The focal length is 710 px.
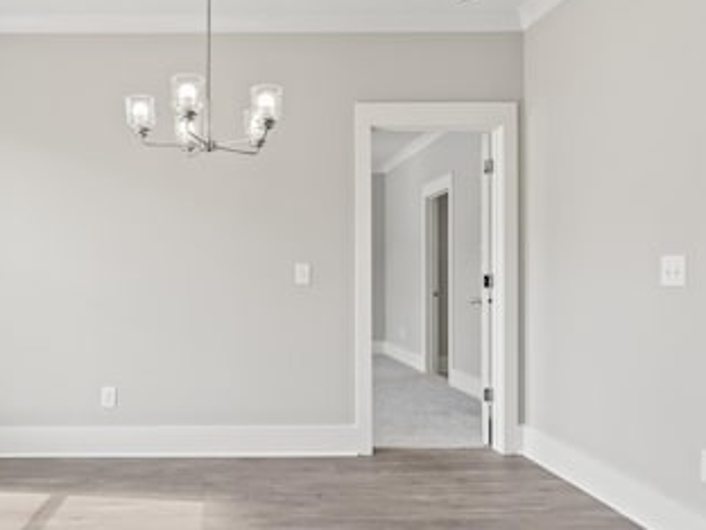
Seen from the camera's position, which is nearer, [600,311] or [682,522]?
[682,522]

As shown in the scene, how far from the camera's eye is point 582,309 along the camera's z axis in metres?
3.97

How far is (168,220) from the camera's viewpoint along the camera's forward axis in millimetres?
4252

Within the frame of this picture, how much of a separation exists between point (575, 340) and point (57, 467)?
2966mm

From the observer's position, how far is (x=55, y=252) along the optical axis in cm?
410

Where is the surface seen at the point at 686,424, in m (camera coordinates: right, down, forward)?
(1.31, 0.65, 3.11)

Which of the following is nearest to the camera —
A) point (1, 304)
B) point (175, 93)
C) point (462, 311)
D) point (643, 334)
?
point (175, 93)

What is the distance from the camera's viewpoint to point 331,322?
442 cm

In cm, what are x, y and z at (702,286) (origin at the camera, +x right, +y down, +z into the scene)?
(133, 9, 303)

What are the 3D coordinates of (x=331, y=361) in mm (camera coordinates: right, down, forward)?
(-153, 601, 4418)

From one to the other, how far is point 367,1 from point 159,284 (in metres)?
2.07

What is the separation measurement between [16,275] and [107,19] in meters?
1.66

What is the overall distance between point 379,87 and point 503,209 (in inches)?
42.8

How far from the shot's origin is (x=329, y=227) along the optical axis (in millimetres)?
4441

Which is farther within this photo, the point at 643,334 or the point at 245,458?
the point at 245,458

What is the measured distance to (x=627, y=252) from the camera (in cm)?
355

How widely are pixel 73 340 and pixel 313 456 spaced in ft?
5.38

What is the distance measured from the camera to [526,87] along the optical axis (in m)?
4.67

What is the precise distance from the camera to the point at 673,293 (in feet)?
10.5

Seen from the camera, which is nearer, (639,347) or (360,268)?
(639,347)

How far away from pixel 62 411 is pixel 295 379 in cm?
146

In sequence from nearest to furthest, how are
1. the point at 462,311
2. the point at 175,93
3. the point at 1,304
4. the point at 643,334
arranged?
1. the point at 175,93
2. the point at 643,334
3. the point at 1,304
4. the point at 462,311

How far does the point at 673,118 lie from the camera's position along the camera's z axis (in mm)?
3221
